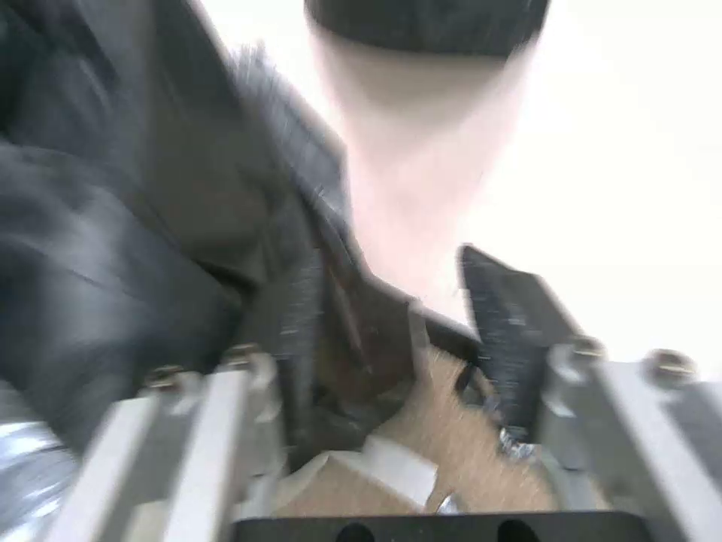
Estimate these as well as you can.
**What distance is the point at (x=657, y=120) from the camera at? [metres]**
approximately 0.364m

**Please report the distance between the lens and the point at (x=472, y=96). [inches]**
approximately 16.8in

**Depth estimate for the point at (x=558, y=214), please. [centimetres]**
approximately 45.4cm

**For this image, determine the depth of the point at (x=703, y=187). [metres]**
approximately 0.376m

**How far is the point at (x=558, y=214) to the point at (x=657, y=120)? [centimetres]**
approximately 12.1cm

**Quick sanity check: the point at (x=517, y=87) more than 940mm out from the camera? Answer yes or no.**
no

